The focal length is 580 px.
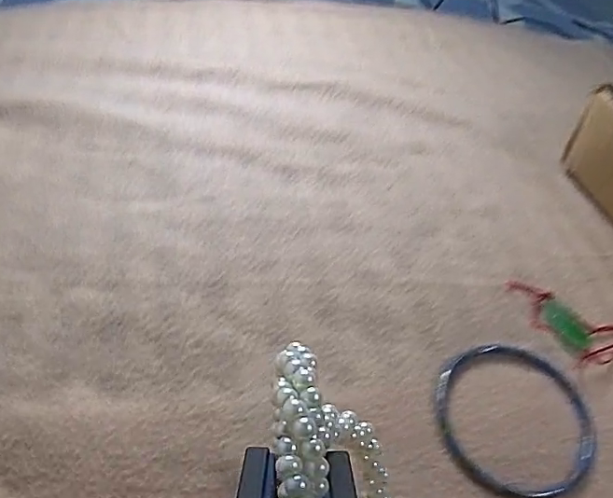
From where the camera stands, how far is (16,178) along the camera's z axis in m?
0.266

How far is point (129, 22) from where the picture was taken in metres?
0.411

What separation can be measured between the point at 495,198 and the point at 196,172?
0.165 meters

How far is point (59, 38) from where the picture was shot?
15.05 inches

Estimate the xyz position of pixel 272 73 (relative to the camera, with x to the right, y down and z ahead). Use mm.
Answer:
(-22, -119, 377)

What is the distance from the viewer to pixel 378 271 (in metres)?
0.256

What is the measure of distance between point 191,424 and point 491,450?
0.110 m

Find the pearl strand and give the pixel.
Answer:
[302, 442]

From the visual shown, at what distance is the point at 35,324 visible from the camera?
0.677 ft

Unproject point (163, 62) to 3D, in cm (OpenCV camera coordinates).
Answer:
(-9.5, -12.9, 36.9)

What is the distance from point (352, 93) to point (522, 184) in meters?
0.125

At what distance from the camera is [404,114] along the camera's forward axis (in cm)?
36.5

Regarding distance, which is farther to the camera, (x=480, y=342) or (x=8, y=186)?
(x=8, y=186)

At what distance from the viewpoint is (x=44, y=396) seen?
0.185 m

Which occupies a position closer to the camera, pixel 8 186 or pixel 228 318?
pixel 228 318

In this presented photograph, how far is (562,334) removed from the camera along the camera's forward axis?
9.73 inches
